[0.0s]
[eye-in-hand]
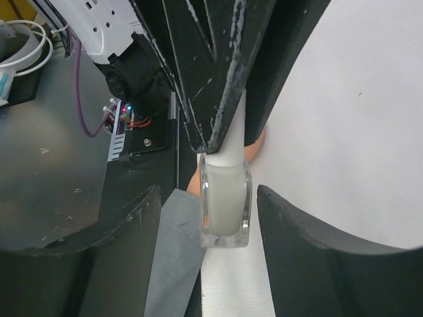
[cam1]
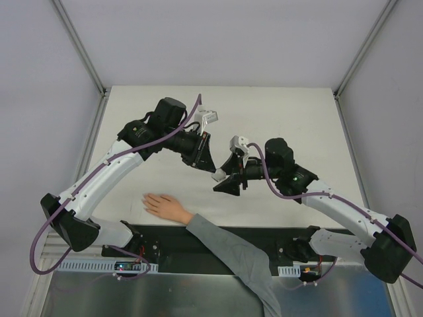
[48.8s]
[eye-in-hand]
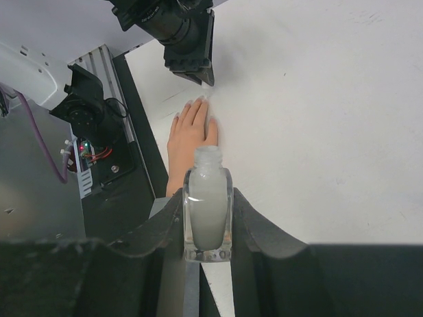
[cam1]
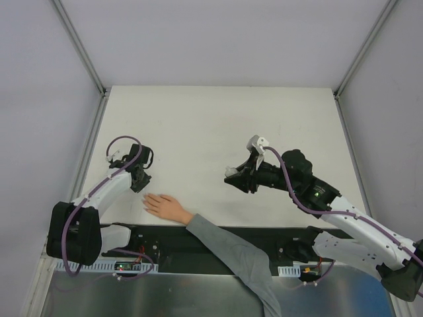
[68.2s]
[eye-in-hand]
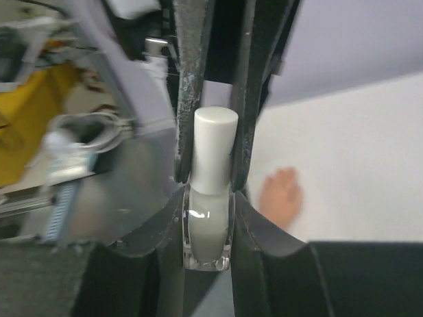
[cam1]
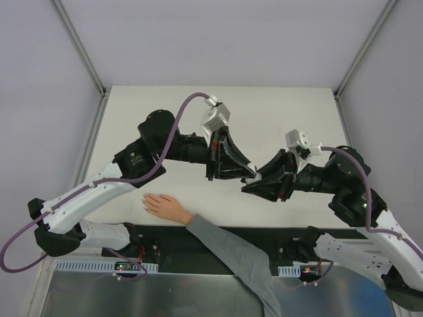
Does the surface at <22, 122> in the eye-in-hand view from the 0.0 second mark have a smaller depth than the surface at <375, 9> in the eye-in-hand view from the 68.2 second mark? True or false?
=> True
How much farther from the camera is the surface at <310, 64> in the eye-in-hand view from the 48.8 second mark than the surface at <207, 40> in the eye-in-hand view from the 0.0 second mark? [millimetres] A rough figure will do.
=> 406
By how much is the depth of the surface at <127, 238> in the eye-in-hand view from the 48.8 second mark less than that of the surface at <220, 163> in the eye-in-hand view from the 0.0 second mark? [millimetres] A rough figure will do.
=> 29
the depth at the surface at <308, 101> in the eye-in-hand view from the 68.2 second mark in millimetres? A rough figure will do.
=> 810
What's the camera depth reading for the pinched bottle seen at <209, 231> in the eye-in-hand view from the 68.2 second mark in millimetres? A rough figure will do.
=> 104
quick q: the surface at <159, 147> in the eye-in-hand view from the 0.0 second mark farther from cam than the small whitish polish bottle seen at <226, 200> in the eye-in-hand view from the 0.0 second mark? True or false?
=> True
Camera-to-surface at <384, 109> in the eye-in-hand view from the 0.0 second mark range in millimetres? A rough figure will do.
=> 399
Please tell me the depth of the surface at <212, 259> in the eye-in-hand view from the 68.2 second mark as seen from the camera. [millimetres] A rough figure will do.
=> 111
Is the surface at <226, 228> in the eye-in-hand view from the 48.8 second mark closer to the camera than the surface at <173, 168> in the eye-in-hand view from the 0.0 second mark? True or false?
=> True
